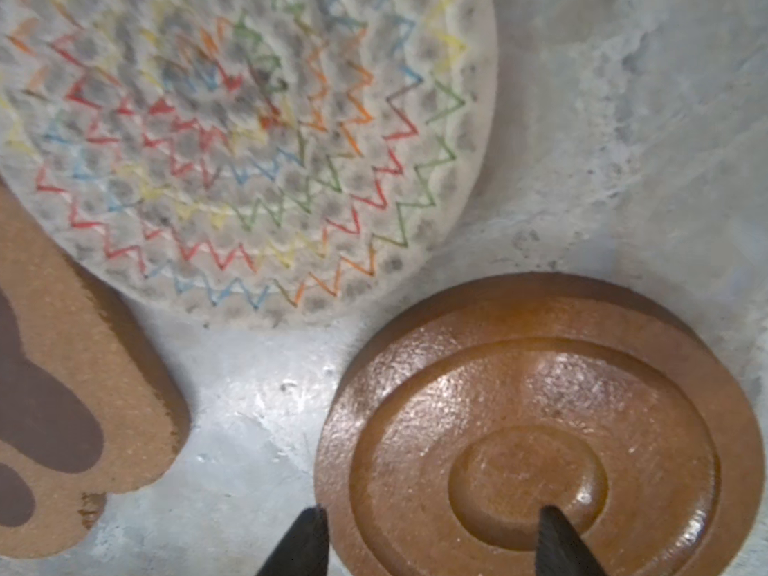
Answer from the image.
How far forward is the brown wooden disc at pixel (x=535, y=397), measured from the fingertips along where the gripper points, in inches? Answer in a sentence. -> Projected onto the approach axis, the distance from the fingertips to the brown wooden disc at pixel (x=535, y=397) comes to 0.9 in.
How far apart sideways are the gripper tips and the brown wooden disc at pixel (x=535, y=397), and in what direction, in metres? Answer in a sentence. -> Centering the tool tip on the brown wooden disc at pixel (x=535, y=397) calls for a sideways translation of 0.025 m right.
